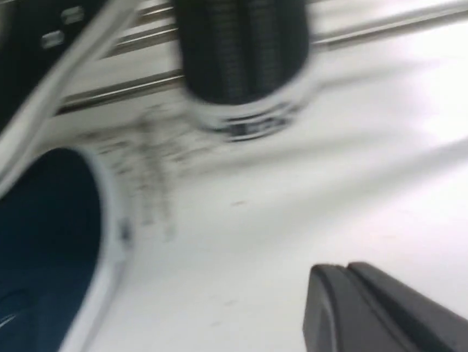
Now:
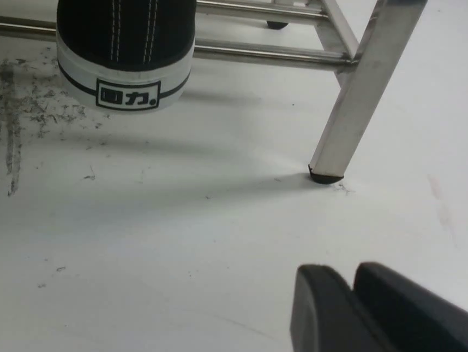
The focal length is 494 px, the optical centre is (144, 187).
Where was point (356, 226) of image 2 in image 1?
out of view
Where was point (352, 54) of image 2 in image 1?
out of view
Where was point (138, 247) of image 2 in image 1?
[308, 264]
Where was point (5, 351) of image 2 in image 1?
out of view
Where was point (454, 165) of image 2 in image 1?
out of view
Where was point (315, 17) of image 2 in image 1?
out of view
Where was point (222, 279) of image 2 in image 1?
[409, 278]
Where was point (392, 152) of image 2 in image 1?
out of view
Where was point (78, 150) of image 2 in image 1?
[222, 179]
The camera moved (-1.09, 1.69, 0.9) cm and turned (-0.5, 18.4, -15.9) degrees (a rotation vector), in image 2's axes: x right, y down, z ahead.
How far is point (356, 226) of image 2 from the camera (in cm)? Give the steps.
In image 1: out of view, so can't triangulate
Depth ≈ 30.4 cm
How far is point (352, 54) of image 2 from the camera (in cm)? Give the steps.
In image 1: out of view, so can't triangulate
Depth ≈ 28.7 cm
